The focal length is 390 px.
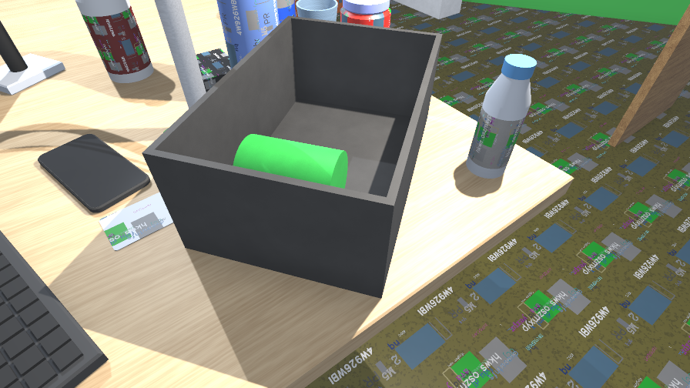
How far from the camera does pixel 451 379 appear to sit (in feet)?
3.88

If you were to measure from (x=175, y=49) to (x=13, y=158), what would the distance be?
0.26m

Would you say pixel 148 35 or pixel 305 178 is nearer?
pixel 305 178

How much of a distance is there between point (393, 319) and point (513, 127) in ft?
0.78

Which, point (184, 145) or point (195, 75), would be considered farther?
point (195, 75)

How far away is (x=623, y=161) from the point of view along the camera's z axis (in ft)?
6.34

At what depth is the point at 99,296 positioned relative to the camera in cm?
35.0

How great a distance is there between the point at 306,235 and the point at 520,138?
6.639 feet

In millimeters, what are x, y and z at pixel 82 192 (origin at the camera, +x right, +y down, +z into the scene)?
(-292, -2, 433)

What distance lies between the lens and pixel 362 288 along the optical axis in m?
0.35

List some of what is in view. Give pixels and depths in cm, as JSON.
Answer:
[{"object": "card", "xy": [136, 222], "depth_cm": 41.1}, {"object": "phone", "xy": [94, 172], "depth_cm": 45.6}, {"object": "bottle", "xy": [501, 118], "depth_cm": 40.8}]

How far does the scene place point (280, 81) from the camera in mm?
513

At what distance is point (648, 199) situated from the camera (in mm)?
1741

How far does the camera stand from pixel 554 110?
7.416ft

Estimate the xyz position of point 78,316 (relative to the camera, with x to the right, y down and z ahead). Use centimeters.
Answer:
(-22.9, 10.5, 33.6)

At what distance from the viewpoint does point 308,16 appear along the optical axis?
0.61 m

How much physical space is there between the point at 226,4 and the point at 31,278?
0.36m
